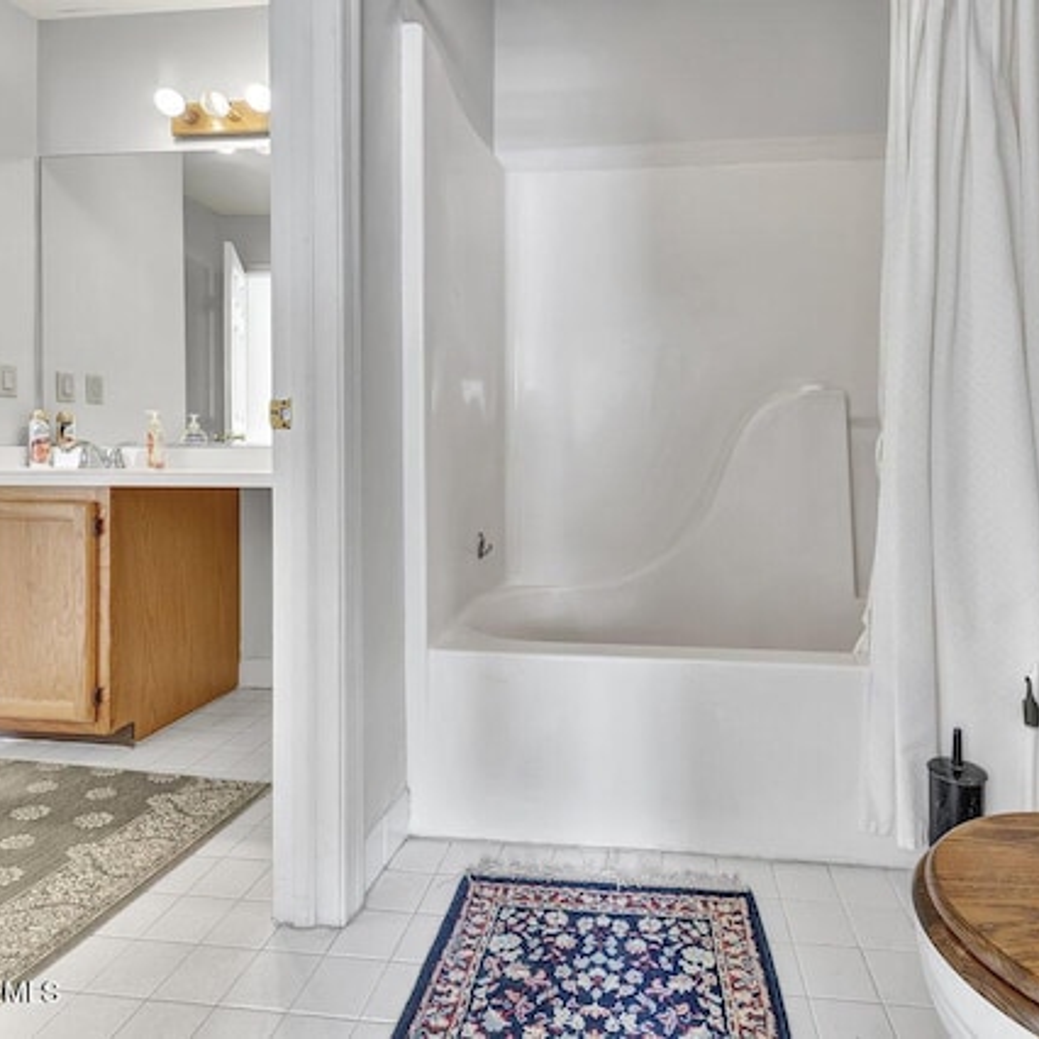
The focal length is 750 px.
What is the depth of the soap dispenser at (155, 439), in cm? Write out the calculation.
Opposite edges: (152, 410), (155, 469)
True span ≈ 20.9 cm
Span in the image = √((155 - 152)² + (469 - 410)²) = 59 px
Distance from the camera = focal length · true span / span in the image = 750 · 20.9 / 59 = 265.7 cm
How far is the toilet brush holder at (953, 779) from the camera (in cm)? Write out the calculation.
Opposite edges: (959, 728), (928, 844)
True span ≈ 21.3 cm
Span in the image = √((959 - 928)² + (844 - 728)²) = 120 px
Distance from the camera = focal length · true span / span in the image = 750 · 21.3 / 120 = 133.1 cm
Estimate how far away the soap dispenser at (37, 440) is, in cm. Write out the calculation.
Opposite edges: (39, 408), (38, 466)
True span ≈ 20.5 cm
Span in the image = √((39 - 38)² + (466 - 408)²) = 58 px
Distance from the camera = focal length · true span / span in the image = 750 · 20.5 / 58 = 265.1 cm
